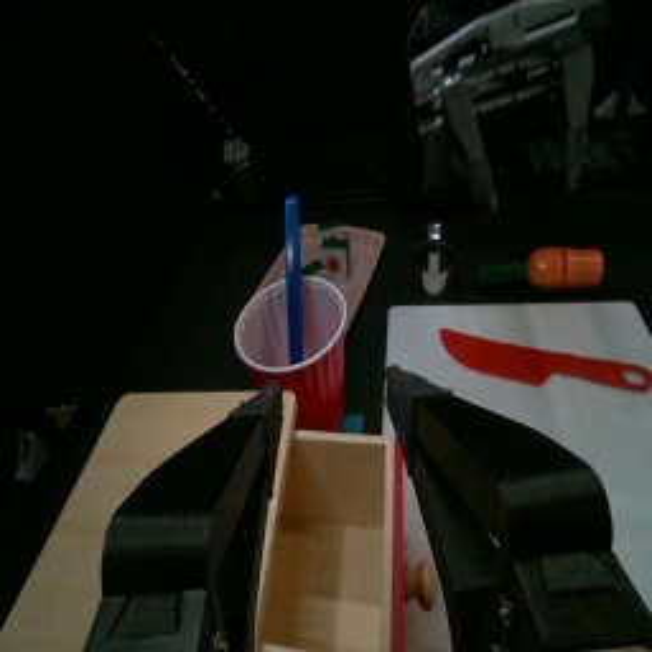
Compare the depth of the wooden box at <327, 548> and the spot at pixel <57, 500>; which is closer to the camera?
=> wooden box at <327, 548>
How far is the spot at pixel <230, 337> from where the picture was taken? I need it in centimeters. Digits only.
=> 48.1
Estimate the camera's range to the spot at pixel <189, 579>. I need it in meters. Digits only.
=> 0.069
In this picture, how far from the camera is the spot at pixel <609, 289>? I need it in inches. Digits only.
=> 16.5
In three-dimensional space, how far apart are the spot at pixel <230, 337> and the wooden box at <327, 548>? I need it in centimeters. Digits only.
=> 24.8
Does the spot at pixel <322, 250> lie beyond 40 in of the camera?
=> No.
